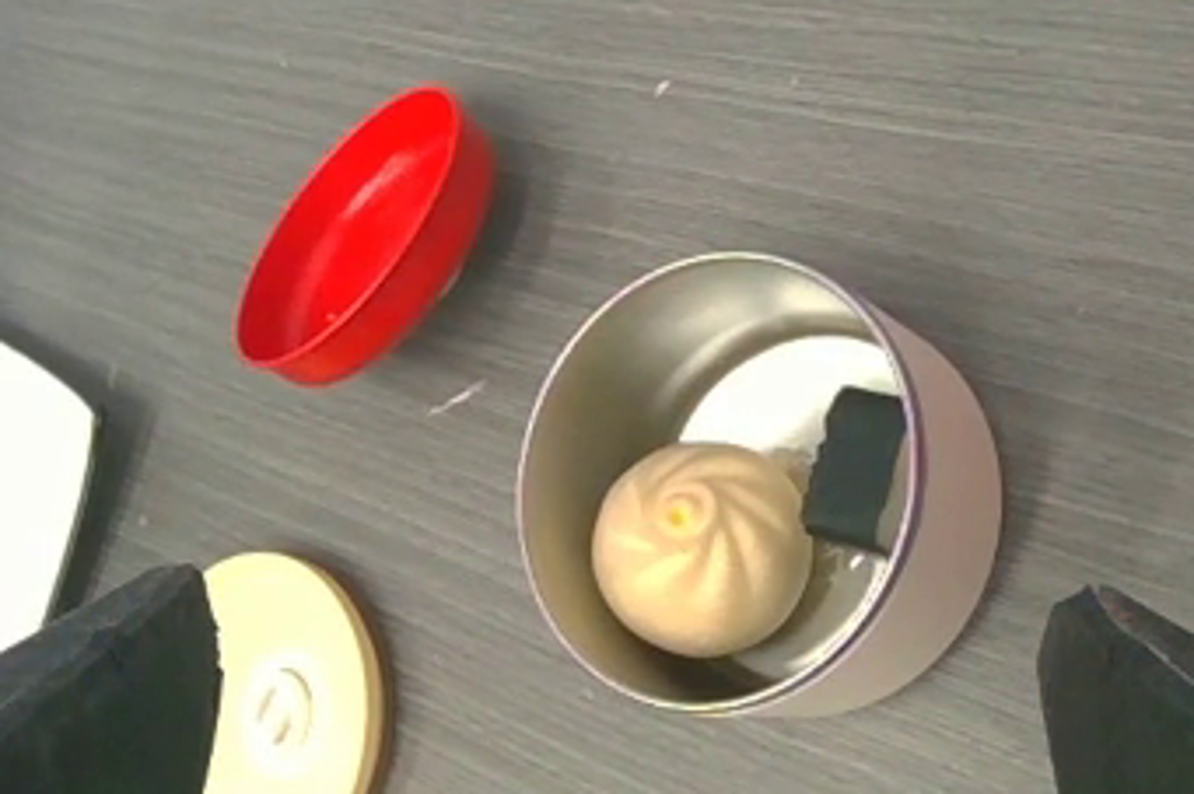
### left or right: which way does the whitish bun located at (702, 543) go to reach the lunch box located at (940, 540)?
Right

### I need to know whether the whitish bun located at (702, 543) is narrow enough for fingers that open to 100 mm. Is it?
Yes

